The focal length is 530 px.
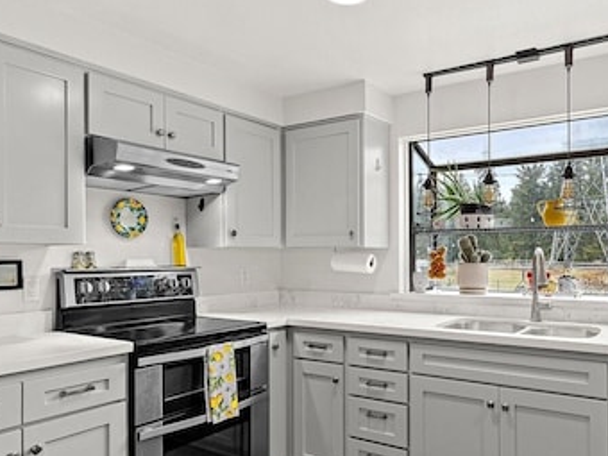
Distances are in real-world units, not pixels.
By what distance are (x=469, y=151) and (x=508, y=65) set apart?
64 cm

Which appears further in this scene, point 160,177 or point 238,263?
point 238,263

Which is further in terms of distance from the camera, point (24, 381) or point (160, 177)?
point (160, 177)

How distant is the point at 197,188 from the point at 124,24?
87 cm

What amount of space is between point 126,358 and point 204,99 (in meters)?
1.55

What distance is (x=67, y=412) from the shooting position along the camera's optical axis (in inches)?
80.1

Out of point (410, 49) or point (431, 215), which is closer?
point (410, 49)

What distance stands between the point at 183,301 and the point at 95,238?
23.0 inches

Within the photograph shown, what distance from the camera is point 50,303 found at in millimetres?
2696

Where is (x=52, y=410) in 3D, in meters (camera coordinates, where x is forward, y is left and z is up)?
(2.00, 0.89, -0.66)

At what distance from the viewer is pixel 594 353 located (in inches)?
78.9

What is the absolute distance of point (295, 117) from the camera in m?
3.64

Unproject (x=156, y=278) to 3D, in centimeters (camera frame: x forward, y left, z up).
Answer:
(307, 80, -29)

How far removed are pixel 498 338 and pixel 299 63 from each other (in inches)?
73.3

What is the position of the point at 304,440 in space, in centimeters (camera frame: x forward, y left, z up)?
(295, -1, -121)

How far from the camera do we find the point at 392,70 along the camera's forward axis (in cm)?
314

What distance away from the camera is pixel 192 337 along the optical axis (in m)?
2.44

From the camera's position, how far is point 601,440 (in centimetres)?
197

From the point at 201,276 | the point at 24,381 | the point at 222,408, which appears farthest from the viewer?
the point at 201,276

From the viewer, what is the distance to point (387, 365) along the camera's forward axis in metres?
2.64

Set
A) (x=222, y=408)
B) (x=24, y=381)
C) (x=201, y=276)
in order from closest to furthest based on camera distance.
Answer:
(x=24, y=381) → (x=222, y=408) → (x=201, y=276)

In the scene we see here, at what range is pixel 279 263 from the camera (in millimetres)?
4022

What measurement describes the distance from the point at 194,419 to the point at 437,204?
1979mm
